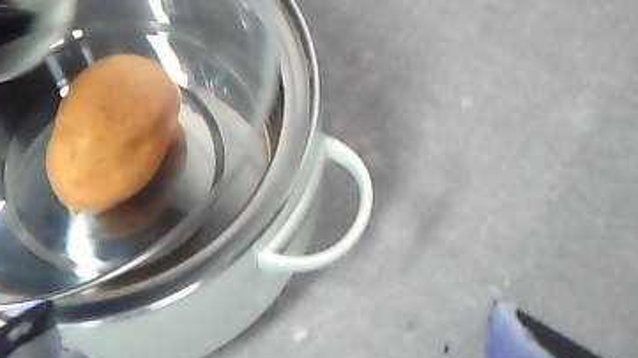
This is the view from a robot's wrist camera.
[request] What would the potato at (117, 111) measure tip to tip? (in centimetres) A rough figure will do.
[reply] It comes to about 9 cm.
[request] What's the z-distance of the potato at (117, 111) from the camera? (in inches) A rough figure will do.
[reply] Roughly 16 in from the viewpoint.
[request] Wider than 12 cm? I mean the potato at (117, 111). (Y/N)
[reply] N
